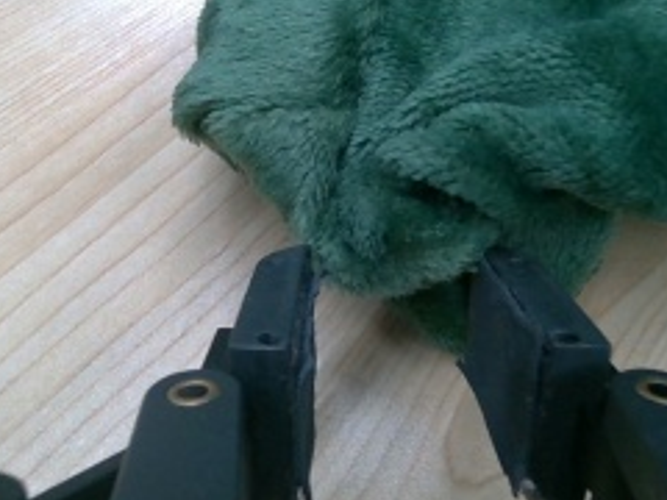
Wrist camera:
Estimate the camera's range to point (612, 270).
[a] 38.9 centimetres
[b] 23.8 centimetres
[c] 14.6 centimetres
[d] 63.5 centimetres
[c]
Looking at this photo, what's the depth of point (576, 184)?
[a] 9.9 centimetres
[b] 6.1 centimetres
[a]
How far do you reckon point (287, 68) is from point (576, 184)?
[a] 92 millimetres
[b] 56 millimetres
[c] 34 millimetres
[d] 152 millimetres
[b]
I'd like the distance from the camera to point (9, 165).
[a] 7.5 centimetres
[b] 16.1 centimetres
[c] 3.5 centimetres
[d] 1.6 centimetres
[b]
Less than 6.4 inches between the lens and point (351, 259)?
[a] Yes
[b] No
[a]
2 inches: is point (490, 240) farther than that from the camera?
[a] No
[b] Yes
[b]
